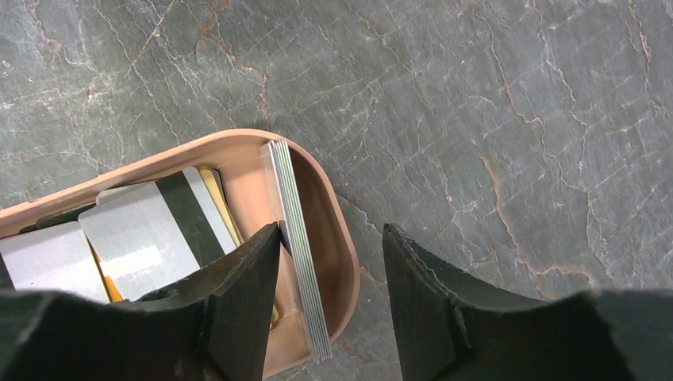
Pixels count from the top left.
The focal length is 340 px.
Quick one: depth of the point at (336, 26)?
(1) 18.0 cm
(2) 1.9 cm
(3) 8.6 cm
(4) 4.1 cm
1

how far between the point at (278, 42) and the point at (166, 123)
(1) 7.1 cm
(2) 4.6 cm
1

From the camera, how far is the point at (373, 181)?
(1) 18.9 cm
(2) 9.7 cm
1

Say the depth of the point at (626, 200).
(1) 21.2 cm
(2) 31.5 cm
1

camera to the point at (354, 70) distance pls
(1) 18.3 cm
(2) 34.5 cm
1

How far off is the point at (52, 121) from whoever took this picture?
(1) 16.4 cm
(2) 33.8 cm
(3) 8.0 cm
1

